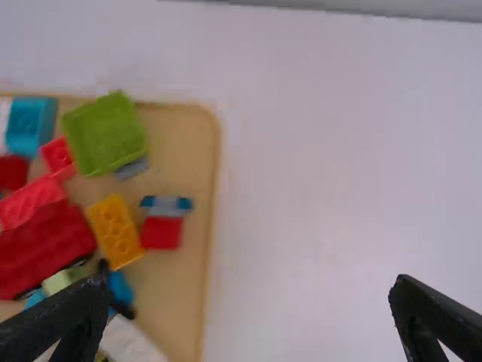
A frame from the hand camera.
With the gripper opened to 2 in, will the green block near (106, 135) fit between the fingers?

No

So how far away from us is the green block near (106, 135) in this picture?

11.3 in

Tell me how far into the scene the yellow-orange brick near (117, 230) sits, measured from the camera.

10.7 in

